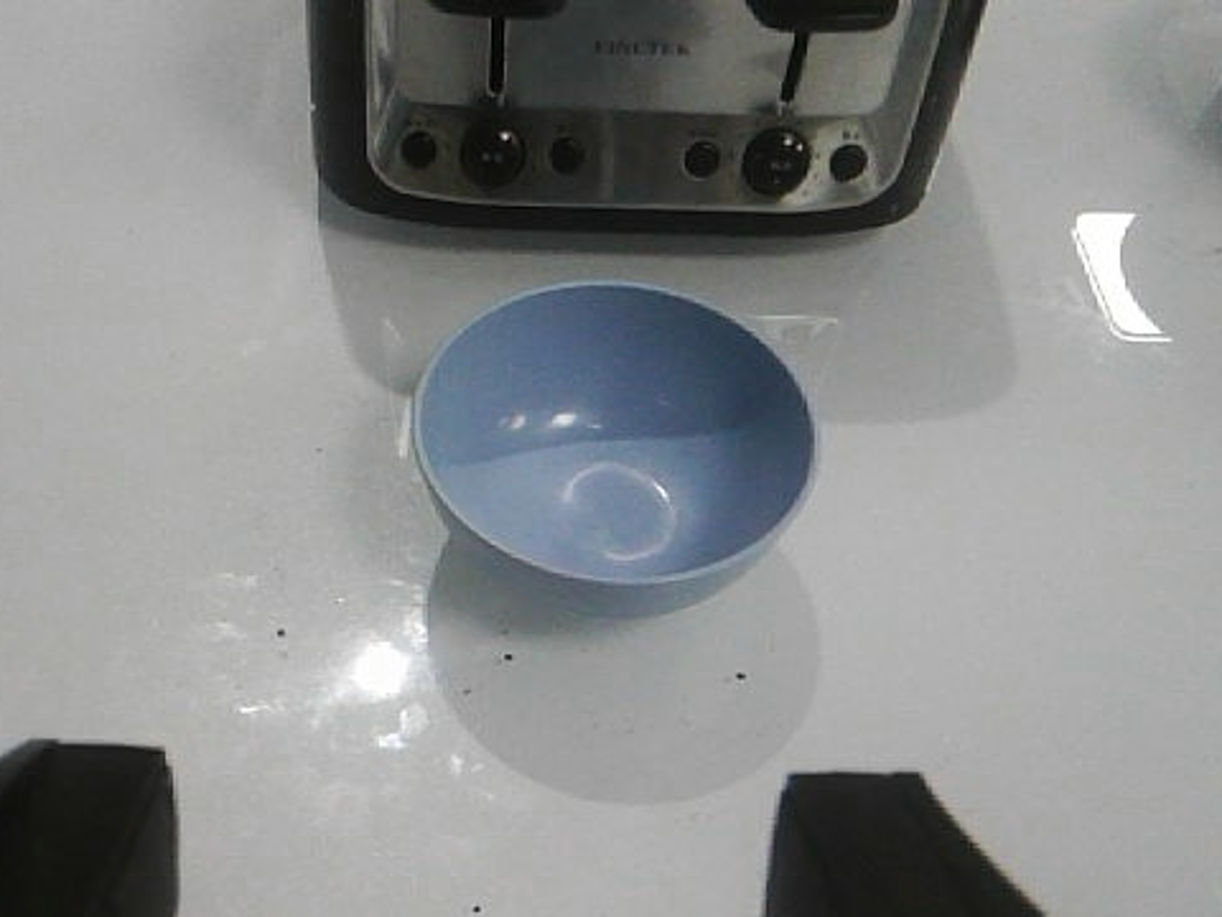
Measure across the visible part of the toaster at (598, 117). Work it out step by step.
Real size ≈ 25.5 cm
Endpoints: (314, 117), (948, 117)
Apparent size = 948 - 314 = 634 px
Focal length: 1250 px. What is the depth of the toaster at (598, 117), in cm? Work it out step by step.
Distance from the camera = focal length * real size / apparent size = 1250 * 25.5 / 634 = 50.3 cm
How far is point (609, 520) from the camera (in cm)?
45.7
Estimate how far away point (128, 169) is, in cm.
58.1
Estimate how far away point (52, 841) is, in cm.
9.7
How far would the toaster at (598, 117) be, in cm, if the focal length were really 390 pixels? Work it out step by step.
Distance from the camera = focal length * real size / apparent size = 390 * 25.5 / 634 = 15.7 cm
